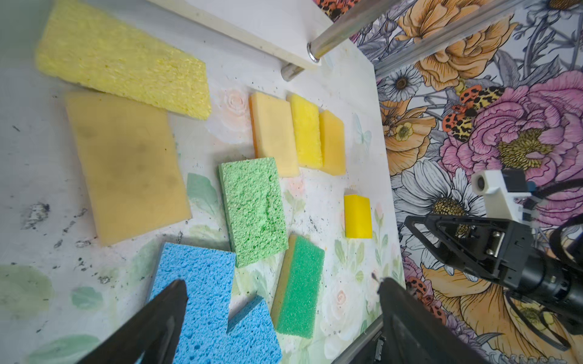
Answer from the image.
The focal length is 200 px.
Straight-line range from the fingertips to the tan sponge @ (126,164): 16.6 cm.
